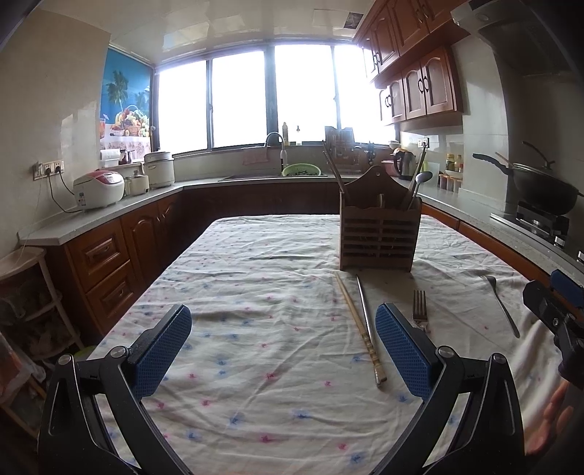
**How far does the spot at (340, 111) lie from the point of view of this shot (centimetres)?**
194.2 cm

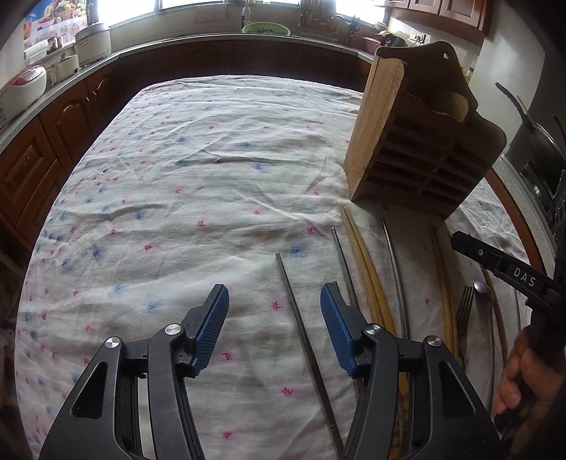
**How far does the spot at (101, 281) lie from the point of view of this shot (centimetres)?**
12.5 cm

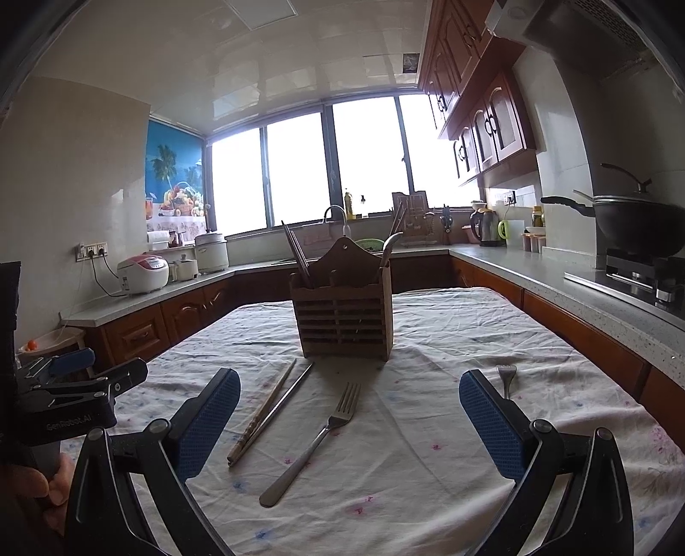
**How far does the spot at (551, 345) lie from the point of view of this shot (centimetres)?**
31.3 cm

